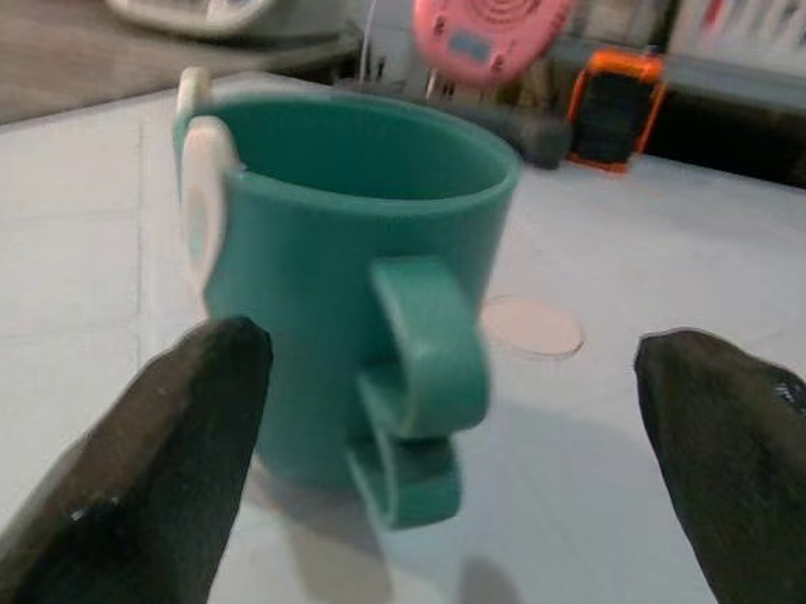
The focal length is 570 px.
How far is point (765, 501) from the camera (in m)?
0.067
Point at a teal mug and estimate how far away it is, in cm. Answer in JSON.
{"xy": [344, 215], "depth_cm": 10.1}
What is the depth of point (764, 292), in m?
0.321
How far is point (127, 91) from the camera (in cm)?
47.9
